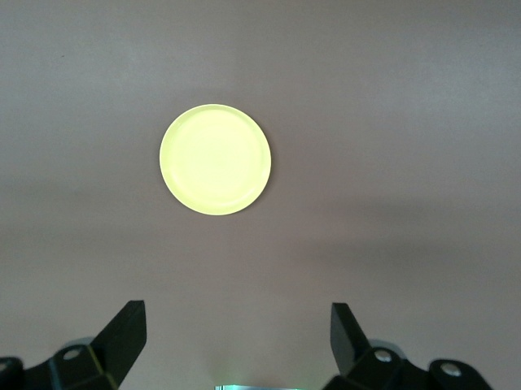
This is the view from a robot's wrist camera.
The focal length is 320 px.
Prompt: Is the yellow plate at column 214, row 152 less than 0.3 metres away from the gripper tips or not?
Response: No.

